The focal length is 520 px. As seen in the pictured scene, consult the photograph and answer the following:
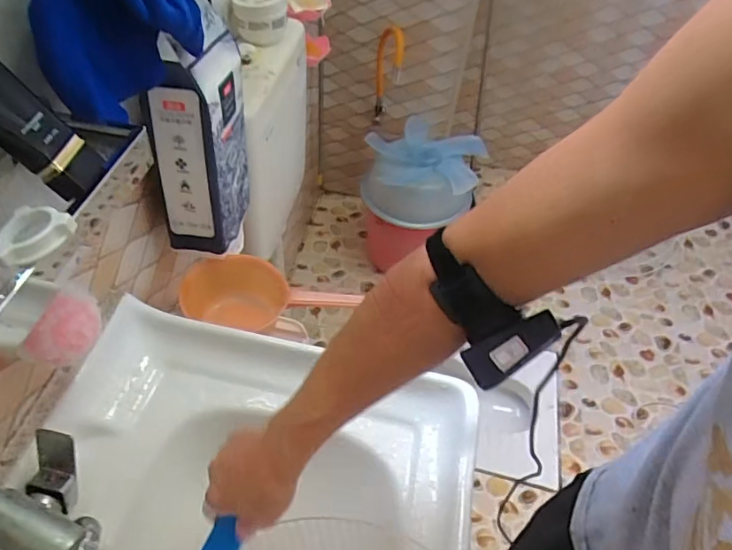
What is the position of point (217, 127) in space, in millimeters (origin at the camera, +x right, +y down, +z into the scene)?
(-187, -185, 633)

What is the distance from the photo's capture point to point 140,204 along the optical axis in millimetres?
685

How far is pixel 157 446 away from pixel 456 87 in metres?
1.431

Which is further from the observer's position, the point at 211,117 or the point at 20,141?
the point at 211,117

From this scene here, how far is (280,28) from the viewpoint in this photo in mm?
876

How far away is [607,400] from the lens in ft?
5.051

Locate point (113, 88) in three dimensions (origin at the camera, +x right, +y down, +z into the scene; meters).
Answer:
(-0.256, -0.189, 0.499)

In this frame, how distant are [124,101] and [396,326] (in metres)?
0.367

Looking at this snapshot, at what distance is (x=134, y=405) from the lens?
0.615 meters

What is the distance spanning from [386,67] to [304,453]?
1.378 metres

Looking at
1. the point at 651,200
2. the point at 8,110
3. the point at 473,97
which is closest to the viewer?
the point at 651,200

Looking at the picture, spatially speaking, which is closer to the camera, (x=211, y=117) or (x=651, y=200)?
(x=651, y=200)

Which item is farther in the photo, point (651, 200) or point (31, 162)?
point (31, 162)

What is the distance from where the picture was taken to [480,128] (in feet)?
6.438

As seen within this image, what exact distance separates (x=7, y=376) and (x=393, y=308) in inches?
16.55

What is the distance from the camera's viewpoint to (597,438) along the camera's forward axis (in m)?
1.457

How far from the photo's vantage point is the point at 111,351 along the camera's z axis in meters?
0.621

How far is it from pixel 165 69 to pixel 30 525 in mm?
471

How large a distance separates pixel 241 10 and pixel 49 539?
823 millimetres

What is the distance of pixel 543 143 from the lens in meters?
1.981

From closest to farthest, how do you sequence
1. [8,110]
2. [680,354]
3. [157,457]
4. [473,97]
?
[8,110]
[157,457]
[680,354]
[473,97]

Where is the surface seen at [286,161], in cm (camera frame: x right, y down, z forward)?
(-15.1, -21.1, 95.8)

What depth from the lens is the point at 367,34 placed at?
1.576m
